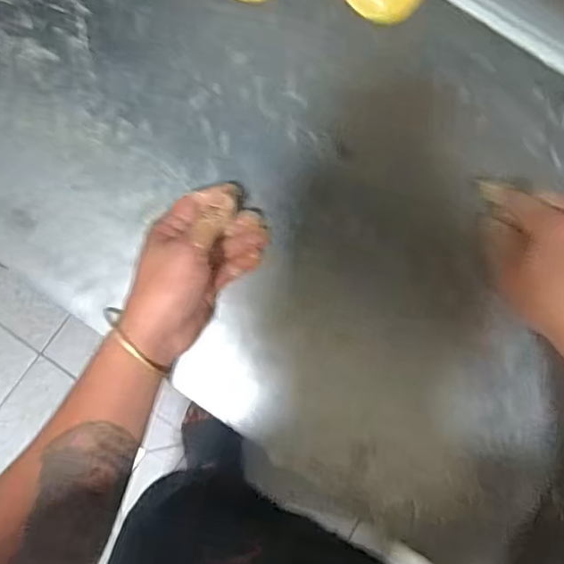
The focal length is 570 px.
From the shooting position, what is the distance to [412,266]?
20.94 inches

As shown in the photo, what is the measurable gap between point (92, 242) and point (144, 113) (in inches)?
5.39

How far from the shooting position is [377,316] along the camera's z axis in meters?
0.528

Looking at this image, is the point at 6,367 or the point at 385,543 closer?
the point at 385,543

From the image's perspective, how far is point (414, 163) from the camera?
55.0 cm

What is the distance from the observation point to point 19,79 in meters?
0.531

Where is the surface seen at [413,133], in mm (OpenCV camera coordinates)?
(131, -149, 555)

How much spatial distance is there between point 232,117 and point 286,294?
0.183 meters

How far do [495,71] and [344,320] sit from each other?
30.3 centimetres

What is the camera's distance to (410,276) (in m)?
0.531

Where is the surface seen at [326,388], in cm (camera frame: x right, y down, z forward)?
(3.9, 9.3, 51.8)

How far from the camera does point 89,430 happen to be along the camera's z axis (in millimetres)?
399

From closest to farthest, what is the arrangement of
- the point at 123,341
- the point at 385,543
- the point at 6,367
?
the point at 123,341, the point at 385,543, the point at 6,367

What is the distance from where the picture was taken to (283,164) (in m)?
0.545

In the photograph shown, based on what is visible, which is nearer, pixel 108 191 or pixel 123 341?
pixel 123 341

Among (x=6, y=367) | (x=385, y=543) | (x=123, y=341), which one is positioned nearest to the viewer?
(x=123, y=341)

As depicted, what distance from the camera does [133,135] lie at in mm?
536

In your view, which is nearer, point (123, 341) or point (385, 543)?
point (123, 341)

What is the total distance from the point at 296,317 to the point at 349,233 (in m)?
0.094

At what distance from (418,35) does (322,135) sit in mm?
153

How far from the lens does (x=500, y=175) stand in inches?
21.85

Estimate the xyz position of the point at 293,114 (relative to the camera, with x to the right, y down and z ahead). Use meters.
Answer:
(0.011, -0.168, 0.552)

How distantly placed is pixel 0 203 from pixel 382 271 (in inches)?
14.26
